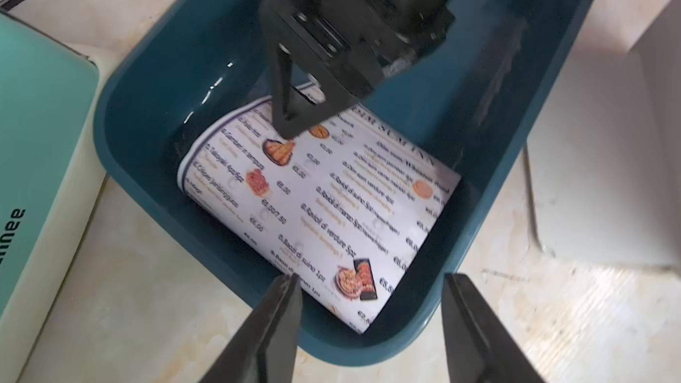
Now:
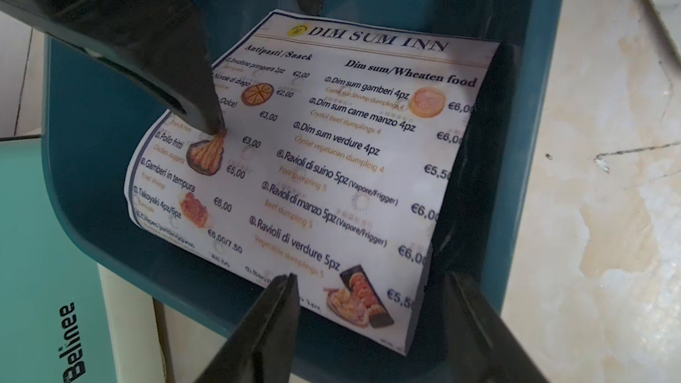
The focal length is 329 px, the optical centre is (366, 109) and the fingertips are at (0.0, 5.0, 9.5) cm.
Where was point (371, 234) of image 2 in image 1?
[380, 244]
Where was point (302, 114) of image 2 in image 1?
[348, 158]
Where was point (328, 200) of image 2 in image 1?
[358, 215]
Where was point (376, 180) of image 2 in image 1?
[389, 216]
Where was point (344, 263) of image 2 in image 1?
[358, 254]
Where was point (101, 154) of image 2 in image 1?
[148, 103]
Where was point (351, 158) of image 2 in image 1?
[377, 198]
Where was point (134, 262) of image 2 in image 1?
[154, 192]
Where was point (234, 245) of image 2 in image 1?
[280, 217]
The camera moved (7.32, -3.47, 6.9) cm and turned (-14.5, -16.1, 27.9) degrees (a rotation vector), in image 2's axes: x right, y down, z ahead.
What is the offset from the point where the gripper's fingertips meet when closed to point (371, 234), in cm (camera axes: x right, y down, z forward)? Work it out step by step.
Same point in image 1: (380, 244)
Lens distortion: small
Corrected for the turn = (380, 244) rotated by (14.5, 16.1, -27.9) degrees = (513, 119)
Parallax in x = 513 - 371 = 142 px
Pixels from centre = 513 - 366 = 147 px
Depth = (focal length * move right - pixels from centre * move ahead) / parallax = (329 * 7.32 - 147 * 6.9) / 142 = (2408.28 - 1014.3) / 142 = 1393.98 / 142 = 9.8 cm
Right of the camera ≈ 0.1 cm
Down from the camera ≈ 3.5 cm
From the fingertips = (right, down, depth) - fingertips = (0.1, 3.5, 9.8) - (0.0, 5.0, 9.5) = (0.1, -1.5, 0.3) cm
Between the fingers? maybe
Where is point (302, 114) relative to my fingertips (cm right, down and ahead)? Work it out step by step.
Same point in image 1: (348, 158)
Lens distortion: small
Corrected for the turn = (348, 158) rotated by (14.5, 16.1, -27.9) degrees = (444, 57)
Parallax in x = 444 - 302 = 142 px
Pixels from centre = 444 - 366 = 78 px
Depth = (focal length * move right - pixels from centre * move ahead) / parallax = (329 * 7.32 - 78 * 6.9) / 142 = (2408.28 - 538.2) / 142 = 1870.08 / 142 = 13.2 cm
Right of the camera = (x - centre x) * depth / focal length = (302 - 366) * 13.2 / 329 = -2.6 cm
Down from the camera = (y - centre y) * depth / focal length = (114 - 109) * 13.2 / 329 = 0.2 cm
From the fingertips = (right, down, depth) - fingertips = (-2.6, 0.2, 13.2) - (0.0, 5.0, 9.5) = (-2.6, -4.8, 3.7) cm
Between the fingers? no
